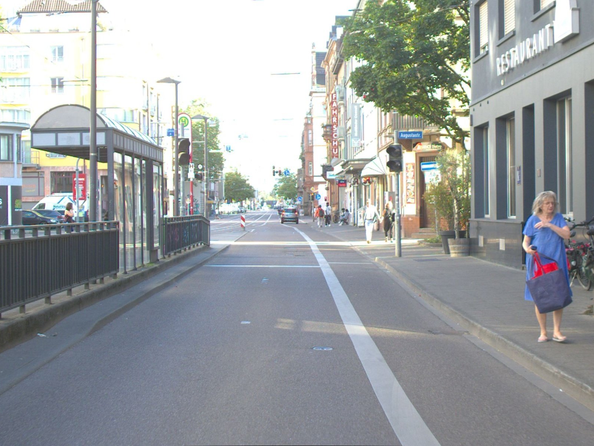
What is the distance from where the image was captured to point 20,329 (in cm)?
1292

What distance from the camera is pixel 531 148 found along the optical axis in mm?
26542

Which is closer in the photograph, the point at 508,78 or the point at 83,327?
the point at 83,327

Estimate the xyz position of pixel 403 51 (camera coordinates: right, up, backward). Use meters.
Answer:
(3.51, 5.63, -42.06)

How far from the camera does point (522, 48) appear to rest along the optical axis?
2734 cm

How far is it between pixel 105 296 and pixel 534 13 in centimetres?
1282

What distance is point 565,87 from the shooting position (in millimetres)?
23422

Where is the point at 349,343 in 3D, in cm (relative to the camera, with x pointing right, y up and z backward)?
(59, -135, -1432)

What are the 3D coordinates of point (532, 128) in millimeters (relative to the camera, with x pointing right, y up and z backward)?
(4885, 1957, -26442)

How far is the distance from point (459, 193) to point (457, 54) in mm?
7417

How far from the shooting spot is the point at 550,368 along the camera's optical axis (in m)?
12.2

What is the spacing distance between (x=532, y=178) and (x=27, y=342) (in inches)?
627

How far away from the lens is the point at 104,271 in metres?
18.4

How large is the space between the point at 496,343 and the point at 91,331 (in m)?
4.70

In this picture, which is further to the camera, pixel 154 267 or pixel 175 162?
pixel 175 162

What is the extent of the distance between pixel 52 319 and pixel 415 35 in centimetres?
3293

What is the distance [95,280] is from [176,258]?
10.9 meters

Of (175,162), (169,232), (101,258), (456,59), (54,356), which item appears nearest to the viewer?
(54,356)

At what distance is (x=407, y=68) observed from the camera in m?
47.3

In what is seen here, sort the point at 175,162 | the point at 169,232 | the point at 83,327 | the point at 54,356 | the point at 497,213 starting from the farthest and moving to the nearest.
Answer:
the point at 497,213 > the point at 175,162 > the point at 169,232 > the point at 83,327 > the point at 54,356

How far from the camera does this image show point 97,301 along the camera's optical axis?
1685cm

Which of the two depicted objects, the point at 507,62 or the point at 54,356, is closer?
the point at 54,356

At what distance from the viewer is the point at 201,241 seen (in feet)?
115
